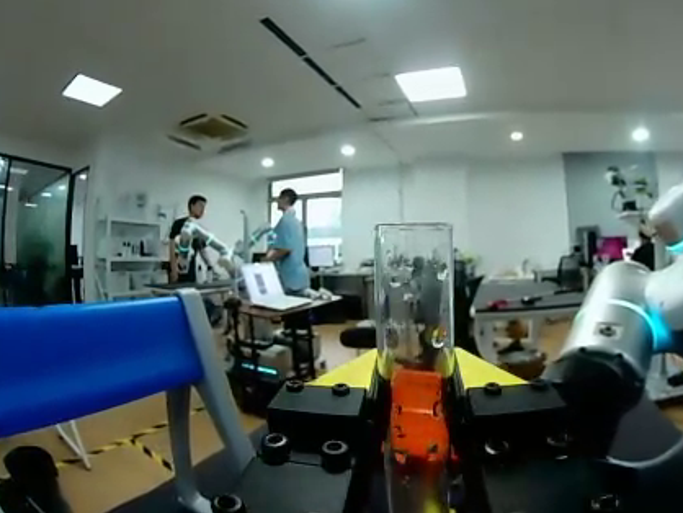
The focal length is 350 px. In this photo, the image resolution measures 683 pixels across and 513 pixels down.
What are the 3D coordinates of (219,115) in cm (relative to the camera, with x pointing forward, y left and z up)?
(361.7, 147.5, 156.3)

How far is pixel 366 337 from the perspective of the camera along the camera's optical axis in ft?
6.946

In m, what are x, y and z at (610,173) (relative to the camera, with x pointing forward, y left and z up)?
(1.703, -1.714, 0.513)

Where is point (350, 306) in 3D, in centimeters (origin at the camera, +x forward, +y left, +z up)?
(531.1, -12.6, -76.5)

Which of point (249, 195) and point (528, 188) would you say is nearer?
point (528, 188)

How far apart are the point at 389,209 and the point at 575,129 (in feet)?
9.989

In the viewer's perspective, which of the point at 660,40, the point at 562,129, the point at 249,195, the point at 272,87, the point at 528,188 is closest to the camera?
the point at 660,40

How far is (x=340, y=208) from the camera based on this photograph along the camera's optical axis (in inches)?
225.66

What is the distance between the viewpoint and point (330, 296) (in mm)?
2448

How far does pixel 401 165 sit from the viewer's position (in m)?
5.338

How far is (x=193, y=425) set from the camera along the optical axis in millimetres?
1869

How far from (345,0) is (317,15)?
0.246 meters

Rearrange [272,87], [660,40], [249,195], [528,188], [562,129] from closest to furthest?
[660,40] < [272,87] < [562,129] < [528,188] < [249,195]

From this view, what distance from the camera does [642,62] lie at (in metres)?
1.796

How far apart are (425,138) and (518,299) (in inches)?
121.62

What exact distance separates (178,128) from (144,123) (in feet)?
1.589

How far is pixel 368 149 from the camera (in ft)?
15.654

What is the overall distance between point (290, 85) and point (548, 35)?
2339 mm

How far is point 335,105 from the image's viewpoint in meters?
3.506

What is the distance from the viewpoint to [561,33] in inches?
70.83

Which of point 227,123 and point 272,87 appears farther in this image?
point 227,123

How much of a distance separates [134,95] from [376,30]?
2.553 m

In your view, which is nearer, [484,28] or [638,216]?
[638,216]
